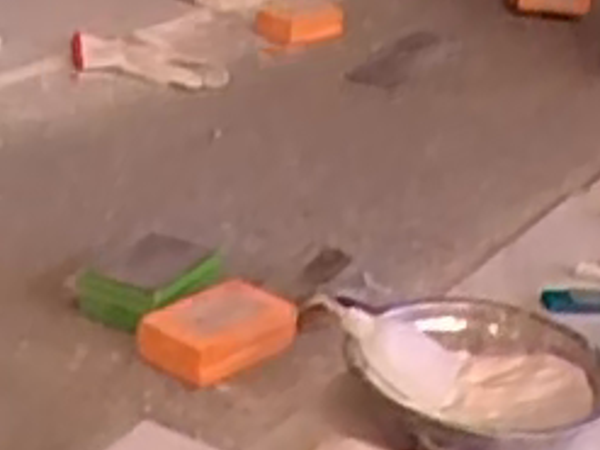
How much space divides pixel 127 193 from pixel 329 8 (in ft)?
2.096

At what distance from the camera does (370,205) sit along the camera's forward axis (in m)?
1.196

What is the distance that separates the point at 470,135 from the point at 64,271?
533mm

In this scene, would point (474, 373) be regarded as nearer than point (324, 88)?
Yes

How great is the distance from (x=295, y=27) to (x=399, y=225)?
0.536m

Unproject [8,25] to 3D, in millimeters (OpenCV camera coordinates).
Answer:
(-300, -204, 1467)

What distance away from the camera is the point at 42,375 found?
884mm

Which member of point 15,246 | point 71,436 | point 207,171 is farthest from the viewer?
point 207,171

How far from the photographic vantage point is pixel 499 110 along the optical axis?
4.959ft

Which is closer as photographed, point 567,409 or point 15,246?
point 567,409

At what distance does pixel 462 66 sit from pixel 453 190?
0.430m

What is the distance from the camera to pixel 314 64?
1.570 m

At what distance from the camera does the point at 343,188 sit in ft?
4.003

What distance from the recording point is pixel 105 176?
1.198 meters

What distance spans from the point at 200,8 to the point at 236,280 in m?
0.750

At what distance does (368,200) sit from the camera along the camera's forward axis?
3.955ft

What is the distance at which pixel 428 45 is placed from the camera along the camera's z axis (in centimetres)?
165.9

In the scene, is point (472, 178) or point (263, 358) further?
point (472, 178)

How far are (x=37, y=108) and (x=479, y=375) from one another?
609 mm

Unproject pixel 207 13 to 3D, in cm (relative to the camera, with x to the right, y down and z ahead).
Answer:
(-10.7, -24.4, 164.2)

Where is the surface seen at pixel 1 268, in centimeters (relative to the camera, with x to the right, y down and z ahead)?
(-21.6, 3.2, 101.5)

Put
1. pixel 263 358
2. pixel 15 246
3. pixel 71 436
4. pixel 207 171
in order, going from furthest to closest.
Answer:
pixel 207 171, pixel 15 246, pixel 263 358, pixel 71 436

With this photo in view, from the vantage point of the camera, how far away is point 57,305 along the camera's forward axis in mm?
973
